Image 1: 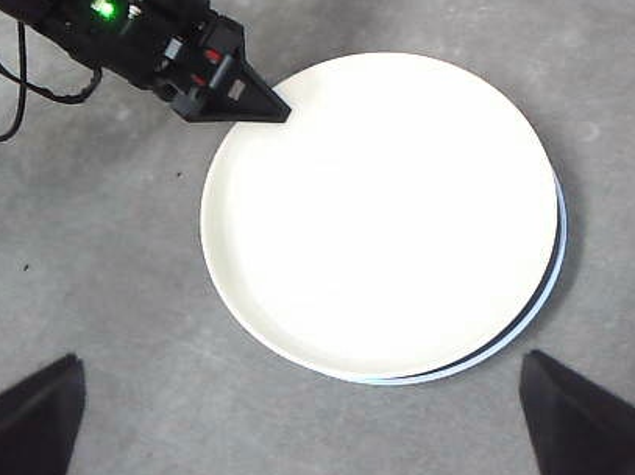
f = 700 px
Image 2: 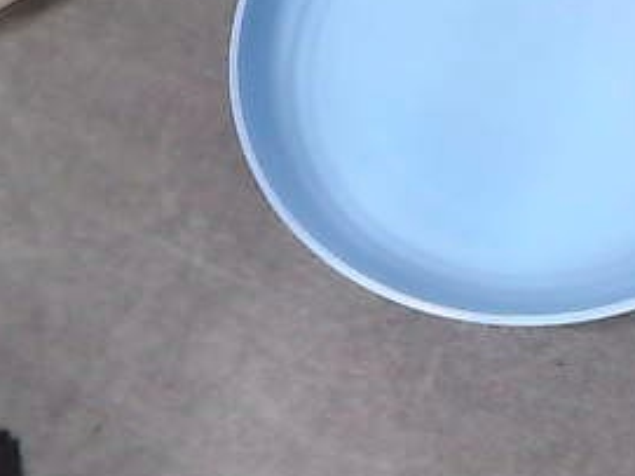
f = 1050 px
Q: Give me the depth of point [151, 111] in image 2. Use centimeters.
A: 38.8 cm
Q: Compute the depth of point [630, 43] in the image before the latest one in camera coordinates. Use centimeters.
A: 47.3 cm
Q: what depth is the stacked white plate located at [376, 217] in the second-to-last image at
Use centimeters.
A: 43.5 cm
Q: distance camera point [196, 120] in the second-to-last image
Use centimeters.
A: 42.6 cm
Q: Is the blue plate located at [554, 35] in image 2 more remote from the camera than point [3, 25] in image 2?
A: no
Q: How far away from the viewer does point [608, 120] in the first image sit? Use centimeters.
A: 44.9 cm
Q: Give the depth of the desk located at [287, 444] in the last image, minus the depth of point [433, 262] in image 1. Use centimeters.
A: -8.3 cm
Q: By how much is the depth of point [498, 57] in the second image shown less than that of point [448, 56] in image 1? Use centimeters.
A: 14.6 cm
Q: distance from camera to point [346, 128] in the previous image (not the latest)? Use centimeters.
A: 45.7 cm
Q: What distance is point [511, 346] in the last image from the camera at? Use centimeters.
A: 32.1 cm
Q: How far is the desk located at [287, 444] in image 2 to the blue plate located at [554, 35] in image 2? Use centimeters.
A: 15.9 cm
